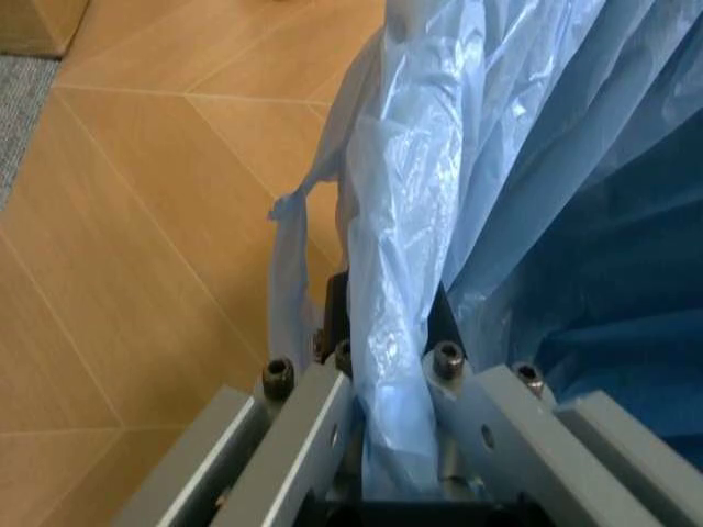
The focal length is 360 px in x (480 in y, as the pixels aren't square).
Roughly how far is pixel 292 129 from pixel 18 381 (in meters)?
0.42

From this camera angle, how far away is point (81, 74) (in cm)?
57.0

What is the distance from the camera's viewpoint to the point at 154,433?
14.81 inches

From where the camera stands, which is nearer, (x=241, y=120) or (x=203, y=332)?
(x=203, y=332)

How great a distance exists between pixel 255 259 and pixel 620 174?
1.271ft

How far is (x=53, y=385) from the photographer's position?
382 millimetres

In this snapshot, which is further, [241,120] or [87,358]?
[241,120]

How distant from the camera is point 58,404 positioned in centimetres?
37.5

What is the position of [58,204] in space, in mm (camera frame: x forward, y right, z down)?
(473, -384, -61)

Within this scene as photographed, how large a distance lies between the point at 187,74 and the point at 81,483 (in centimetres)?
47.4

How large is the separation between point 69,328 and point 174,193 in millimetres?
178

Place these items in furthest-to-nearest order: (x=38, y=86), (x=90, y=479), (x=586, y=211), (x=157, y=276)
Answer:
(x=38, y=86), (x=157, y=276), (x=90, y=479), (x=586, y=211)

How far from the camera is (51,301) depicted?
0.42 metres

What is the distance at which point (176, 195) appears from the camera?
501 mm

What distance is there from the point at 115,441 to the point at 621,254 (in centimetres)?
45.5

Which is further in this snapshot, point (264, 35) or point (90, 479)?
point (264, 35)

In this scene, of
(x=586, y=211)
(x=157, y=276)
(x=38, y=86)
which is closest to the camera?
(x=586, y=211)

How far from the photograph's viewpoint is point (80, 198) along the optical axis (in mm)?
482

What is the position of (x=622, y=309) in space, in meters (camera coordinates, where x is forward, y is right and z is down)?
(0.218, 0.170, 0.020)

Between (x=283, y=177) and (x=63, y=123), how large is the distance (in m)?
0.33

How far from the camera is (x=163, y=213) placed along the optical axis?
0.49 meters

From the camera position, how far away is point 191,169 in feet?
1.73

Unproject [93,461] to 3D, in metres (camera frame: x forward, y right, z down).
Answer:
(0.358, -0.255, 0.149)
